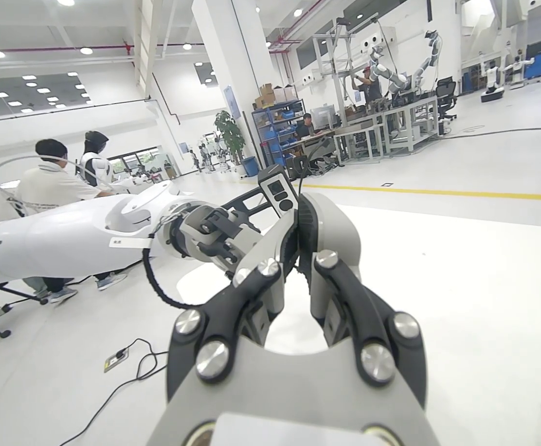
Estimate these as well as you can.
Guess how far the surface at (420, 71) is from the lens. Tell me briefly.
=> 3.23m, roughly.
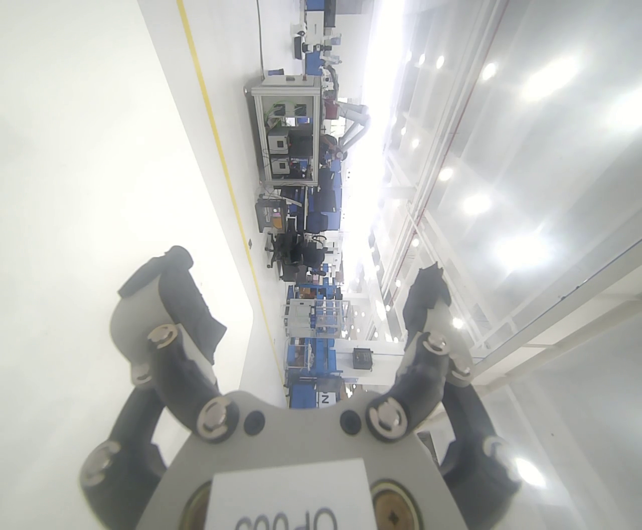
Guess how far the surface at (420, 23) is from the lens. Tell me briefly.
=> 4.67m, roughly.
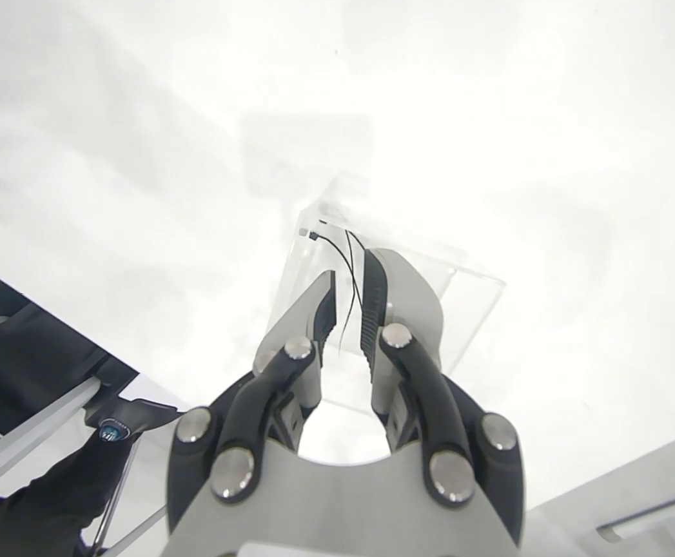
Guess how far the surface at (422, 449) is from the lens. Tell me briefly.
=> 0.06m, roughly.
